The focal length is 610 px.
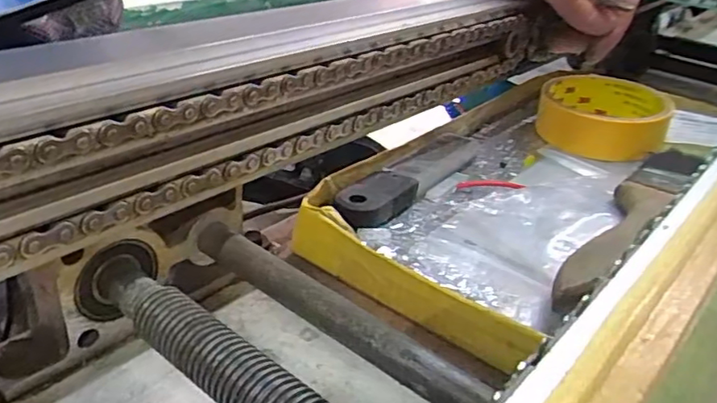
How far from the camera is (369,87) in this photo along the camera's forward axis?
295mm

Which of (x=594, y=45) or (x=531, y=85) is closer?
(x=594, y=45)

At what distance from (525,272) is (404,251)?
0.185ft

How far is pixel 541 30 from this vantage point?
0.416 metres

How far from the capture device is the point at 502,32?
371 mm

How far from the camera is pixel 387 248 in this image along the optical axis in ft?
0.932

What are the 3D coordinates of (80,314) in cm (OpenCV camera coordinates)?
(-10.3, 4.2, 22.8)

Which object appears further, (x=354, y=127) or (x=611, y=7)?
(x=611, y=7)

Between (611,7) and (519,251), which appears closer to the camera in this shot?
(519,251)

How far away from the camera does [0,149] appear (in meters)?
0.170

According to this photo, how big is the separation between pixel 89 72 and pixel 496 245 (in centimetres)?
19.2

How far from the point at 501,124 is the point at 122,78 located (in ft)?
1.017

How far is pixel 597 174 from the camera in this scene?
0.369 metres

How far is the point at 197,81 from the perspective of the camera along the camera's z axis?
0.220 m

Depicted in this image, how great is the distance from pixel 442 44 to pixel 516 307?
0.147 m

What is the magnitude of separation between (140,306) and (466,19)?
0.774 ft

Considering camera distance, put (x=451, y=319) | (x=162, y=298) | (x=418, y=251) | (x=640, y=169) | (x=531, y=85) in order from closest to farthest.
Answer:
(x=162, y=298), (x=451, y=319), (x=418, y=251), (x=640, y=169), (x=531, y=85)

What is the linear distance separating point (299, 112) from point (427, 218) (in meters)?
0.099

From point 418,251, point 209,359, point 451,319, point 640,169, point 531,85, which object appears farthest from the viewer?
point 531,85

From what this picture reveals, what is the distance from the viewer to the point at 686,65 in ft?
1.892

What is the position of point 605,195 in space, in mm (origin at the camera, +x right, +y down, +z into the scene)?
(141, -3, 350)

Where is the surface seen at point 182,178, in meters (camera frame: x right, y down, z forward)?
(-0.064, -0.008, 0.224)

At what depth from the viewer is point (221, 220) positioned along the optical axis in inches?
10.54
